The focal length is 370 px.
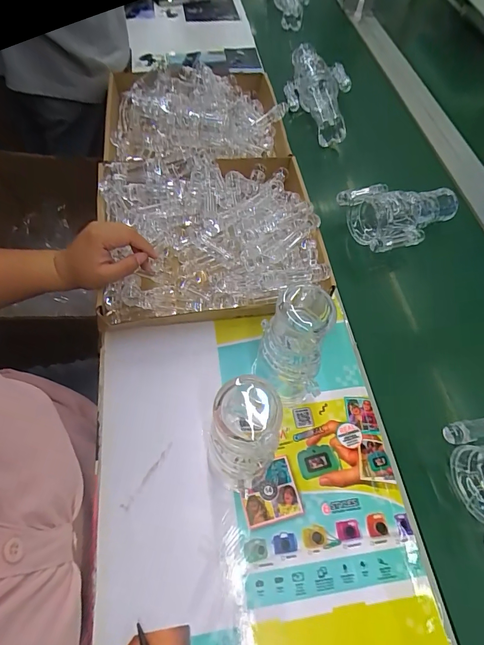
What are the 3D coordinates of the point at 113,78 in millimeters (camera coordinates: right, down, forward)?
(-233, -444, 667)

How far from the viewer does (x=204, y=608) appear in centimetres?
34.8

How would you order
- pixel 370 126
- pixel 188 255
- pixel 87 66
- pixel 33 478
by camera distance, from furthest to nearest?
pixel 370 126, pixel 87 66, pixel 188 255, pixel 33 478

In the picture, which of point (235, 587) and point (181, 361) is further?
point (181, 361)

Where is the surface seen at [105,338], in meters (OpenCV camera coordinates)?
(-0.178, 0.021, 0.480)

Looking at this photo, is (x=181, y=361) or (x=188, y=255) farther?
(x=188, y=255)

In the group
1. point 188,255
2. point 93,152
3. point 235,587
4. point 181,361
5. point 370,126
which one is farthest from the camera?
point 370,126

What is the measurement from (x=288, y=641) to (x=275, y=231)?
45.3 cm

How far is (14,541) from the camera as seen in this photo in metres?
0.255

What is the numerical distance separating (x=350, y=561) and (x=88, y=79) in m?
0.873

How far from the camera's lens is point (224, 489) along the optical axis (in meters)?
0.398

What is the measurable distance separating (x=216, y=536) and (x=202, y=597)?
0.052 metres

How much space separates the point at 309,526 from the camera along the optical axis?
0.388m

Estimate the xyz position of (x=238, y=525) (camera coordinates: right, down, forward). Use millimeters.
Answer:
(-3, 213, 384)

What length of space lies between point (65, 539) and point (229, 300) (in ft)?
0.971

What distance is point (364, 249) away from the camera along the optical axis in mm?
602

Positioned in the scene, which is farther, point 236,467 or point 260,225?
point 260,225

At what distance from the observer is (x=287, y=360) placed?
1.182ft

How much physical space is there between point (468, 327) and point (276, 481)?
45.2 centimetres

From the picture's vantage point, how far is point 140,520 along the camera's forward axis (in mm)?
383

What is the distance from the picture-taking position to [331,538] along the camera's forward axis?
1.257 ft

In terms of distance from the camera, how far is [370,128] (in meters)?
0.931

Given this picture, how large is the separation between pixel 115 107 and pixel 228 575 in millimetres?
738
